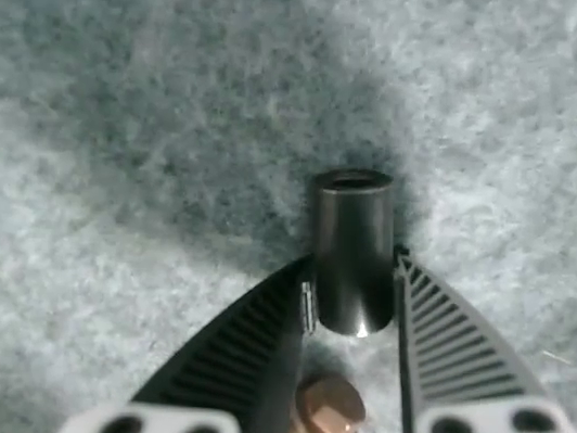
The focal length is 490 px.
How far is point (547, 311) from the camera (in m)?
0.13
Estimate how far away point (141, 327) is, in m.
0.12
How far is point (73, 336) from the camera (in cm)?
12.4
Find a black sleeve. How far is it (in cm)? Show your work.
Location: (353, 233)
Opposite edges: (351, 168), (351, 335)
Apparent size = 335 - 168 = 167 px
Real size ≈ 3.7 cm
Depth = focal length · real size / apparent size = 490 · 3.7 / 167 = 10.9 cm
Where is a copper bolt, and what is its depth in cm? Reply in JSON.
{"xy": [328, 417], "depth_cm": 11.9}
